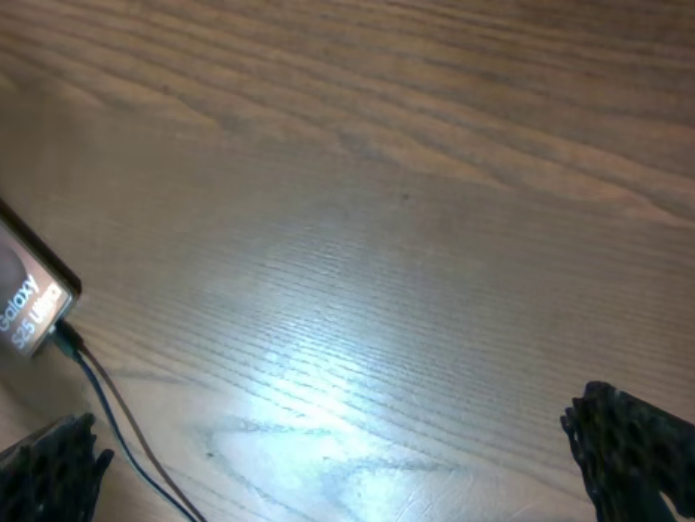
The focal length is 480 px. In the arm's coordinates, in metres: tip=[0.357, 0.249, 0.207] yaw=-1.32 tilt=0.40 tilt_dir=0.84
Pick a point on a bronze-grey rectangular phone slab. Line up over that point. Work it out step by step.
Bronze-grey rectangular phone slab: pixel (14, 289)
Spot straight below the gripper: (394, 287)
Error right in the picture ≈ -0.284 m
Error up in the picture ≈ -0.011 m
Picture right, in the arm's axes = (cos(yaw), sin(yaw)) = (cos(-1.32), sin(-1.32)) = (0.248, -0.969)
Picture up, in the arm's axes = (-sin(yaw), cos(yaw)) = (0.969, 0.248)
Move = error right × picture right + error up × picture up = -0.284 × (0.248, -0.969) + (-0.011) × (0.969, 0.248) = (-0.081, 0.272) m
Target = tip + move = (0.357, 0.249) + (-0.081, 0.272) = (0.276, 0.521) m
Distance to move = √((-0.081)² + 0.272²) = 0.284 m
Lined up to begin with (within 0.02 m)? 0.284 ≥ 0.02, so no
